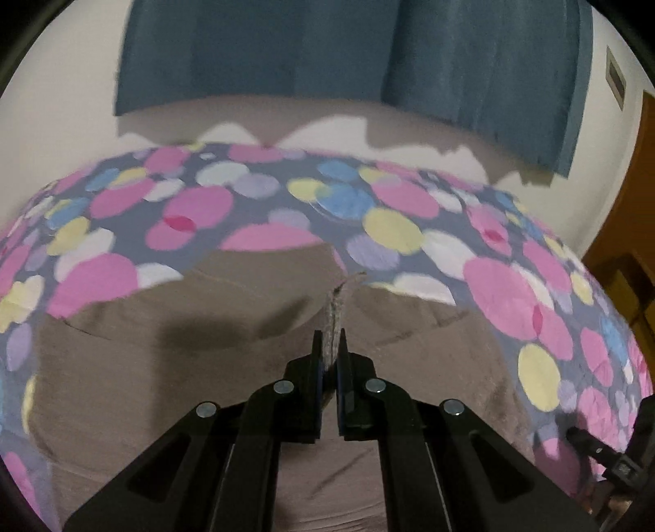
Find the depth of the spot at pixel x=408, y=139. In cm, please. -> 63.5 centimetres
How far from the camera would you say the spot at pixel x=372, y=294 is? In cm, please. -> 27.6 centimetres
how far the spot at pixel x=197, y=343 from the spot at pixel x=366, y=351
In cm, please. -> 15.8 centimetres
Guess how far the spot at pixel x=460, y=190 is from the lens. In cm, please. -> 59.6 centimetres
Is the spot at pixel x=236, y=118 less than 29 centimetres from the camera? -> no
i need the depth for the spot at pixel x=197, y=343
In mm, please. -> 201 millimetres
